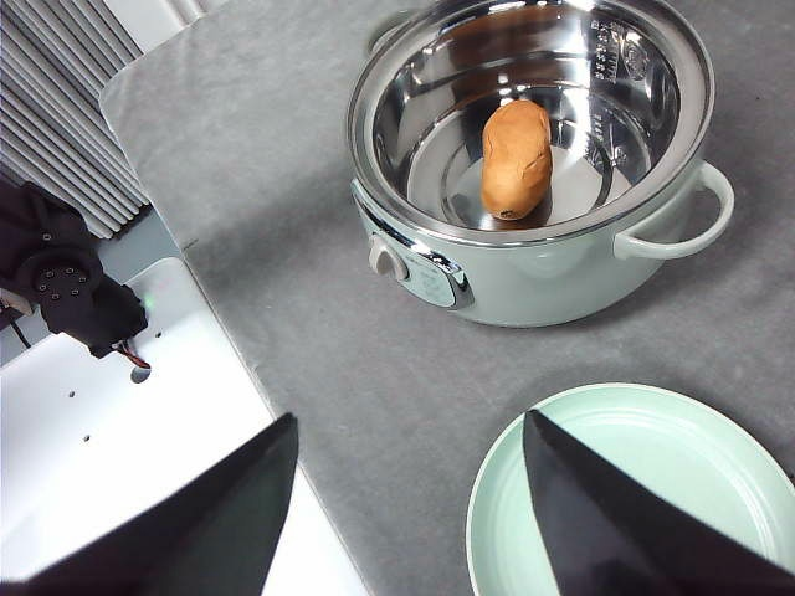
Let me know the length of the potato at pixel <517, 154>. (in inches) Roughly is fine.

I make the potato at pixel <517, 154> about 3 inches.

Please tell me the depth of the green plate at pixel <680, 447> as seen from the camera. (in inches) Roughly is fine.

The camera is 15 inches from the green plate at pixel <680, 447>.

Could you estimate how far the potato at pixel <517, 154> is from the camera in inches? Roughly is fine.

That's 16 inches.

